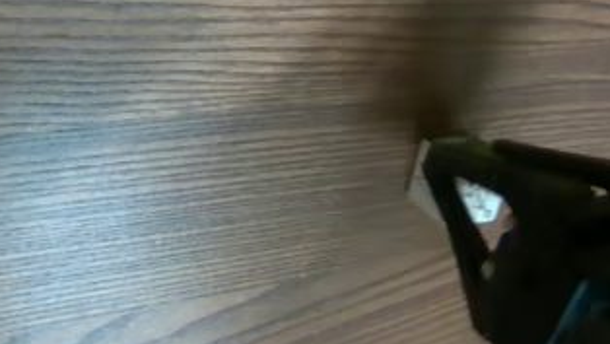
farther from camera: the spot at pixel (352,267) than the spot at pixel (68,121)? Answer: Yes.
farther from camera: the spot at pixel (140,131) than the spot at pixel (461,82)? Answer: No.
farther from camera: the spot at pixel (210,105) than the spot at pixel (576,255)? Answer: Yes.
How much distance separates the camera from the spot at pixel (525,263) (meters)? Use a full sentence. Answer: The distance between the camera and the spot at pixel (525,263) comes out to 0.220 metres.
